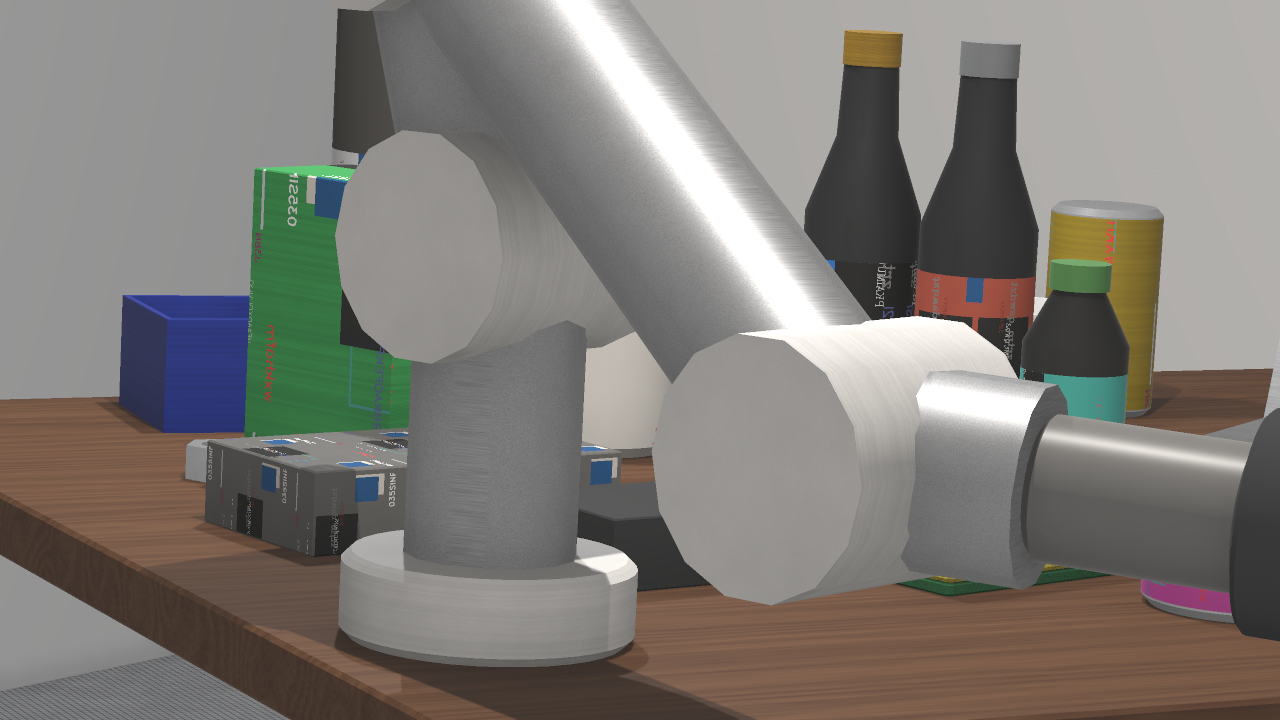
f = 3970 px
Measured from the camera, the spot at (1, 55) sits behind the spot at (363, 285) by eleven feet.
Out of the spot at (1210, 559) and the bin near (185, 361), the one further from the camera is the bin near (185, 361).
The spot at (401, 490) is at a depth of six feet.
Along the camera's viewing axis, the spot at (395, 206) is five feet out.
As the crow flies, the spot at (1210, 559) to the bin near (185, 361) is three feet.
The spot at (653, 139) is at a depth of five feet.
